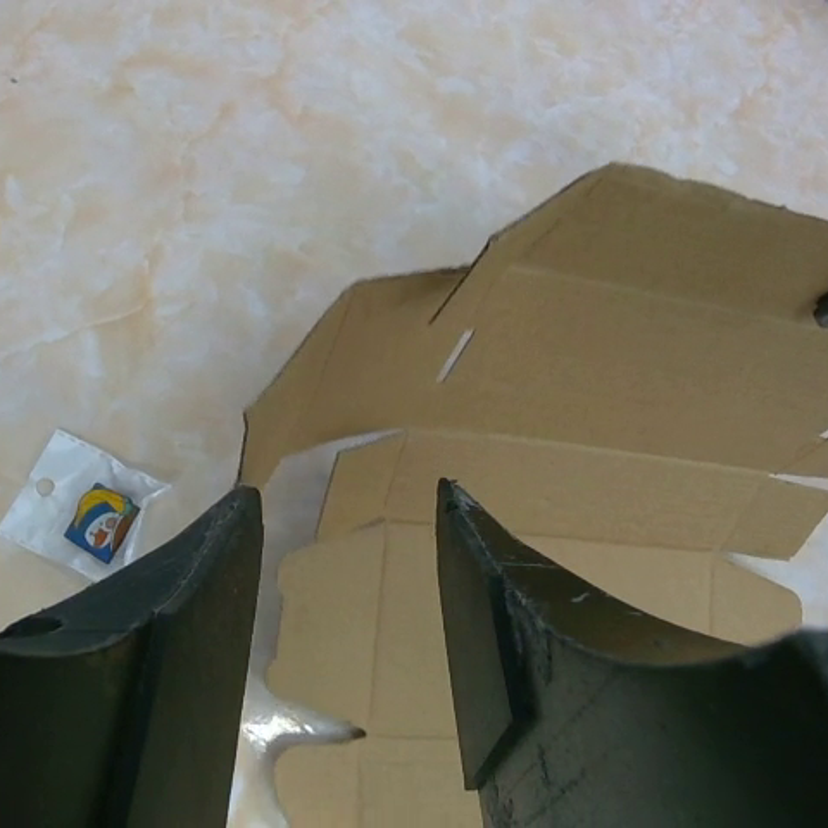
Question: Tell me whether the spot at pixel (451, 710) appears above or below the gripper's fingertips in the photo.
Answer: In the photo, the spot at pixel (451, 710) is below the gripper's fingertips.

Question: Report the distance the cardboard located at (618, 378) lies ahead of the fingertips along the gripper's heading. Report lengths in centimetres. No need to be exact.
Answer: Looks like 9cm.

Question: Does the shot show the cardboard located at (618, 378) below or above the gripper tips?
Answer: The cardboard located at (618, 378) appears above the gripper tips in the shot.

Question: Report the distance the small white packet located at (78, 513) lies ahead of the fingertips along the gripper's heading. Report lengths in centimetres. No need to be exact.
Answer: Looks like 7cm.

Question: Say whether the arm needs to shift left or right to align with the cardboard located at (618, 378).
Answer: From what I can see, right.

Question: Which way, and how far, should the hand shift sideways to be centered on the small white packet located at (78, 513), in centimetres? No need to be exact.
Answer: Best guess: 11cm to the left.

